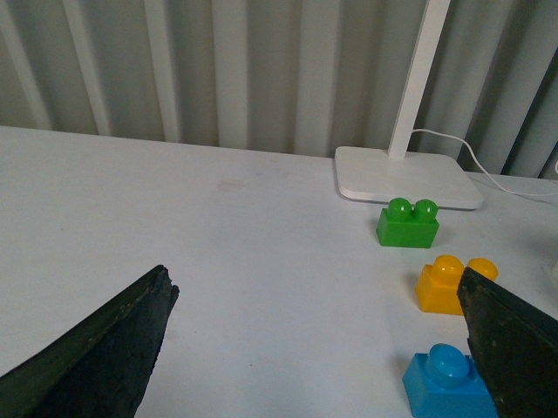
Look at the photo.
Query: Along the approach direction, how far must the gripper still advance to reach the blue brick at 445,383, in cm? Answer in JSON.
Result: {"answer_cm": 6.7}
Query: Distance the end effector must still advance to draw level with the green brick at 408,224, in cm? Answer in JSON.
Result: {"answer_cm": 26.7}
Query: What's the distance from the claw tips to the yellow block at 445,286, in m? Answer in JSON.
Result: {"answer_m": 0.269}
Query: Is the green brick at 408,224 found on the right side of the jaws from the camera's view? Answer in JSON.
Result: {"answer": true}
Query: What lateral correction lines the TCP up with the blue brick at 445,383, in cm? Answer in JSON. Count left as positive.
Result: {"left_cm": -10.4}
